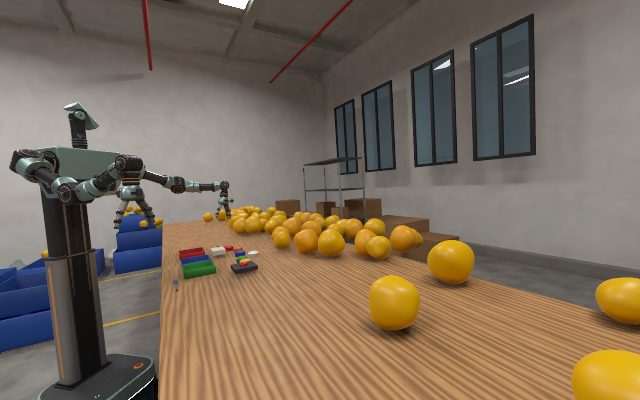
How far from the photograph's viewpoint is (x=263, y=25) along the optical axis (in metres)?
5.558

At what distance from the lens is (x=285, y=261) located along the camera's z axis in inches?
69.19

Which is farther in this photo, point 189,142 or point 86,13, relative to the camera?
point 189,142

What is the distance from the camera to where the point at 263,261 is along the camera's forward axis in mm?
1791

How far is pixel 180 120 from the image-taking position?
21.061 ft

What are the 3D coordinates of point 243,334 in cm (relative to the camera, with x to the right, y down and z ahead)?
(-25.8, 45.3, 91.4)

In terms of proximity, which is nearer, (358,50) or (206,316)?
(206,316)

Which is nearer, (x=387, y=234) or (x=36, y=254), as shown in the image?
(x=387, y=234)

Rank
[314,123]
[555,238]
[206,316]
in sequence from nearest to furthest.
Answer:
[206,316]
[555,238]
[314,123]

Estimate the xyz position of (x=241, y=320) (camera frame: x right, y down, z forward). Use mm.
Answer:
(-293, 449, 1011)

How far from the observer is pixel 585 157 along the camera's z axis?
3.318 metres

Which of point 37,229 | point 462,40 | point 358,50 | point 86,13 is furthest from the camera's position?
point 358,50

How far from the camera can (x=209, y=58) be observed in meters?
6.707

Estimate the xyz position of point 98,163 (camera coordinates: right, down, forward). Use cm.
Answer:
(-119.8, -19.7, 146.8)

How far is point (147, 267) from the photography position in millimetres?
4624

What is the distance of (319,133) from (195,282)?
730.9cm

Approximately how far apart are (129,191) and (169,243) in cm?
180.5

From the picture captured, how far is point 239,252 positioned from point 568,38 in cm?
457.8

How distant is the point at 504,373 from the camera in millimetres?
661

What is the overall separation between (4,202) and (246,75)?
555.5cm

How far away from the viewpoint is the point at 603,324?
838mm

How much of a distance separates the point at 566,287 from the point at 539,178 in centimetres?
155.2

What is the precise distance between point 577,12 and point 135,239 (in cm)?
699.9
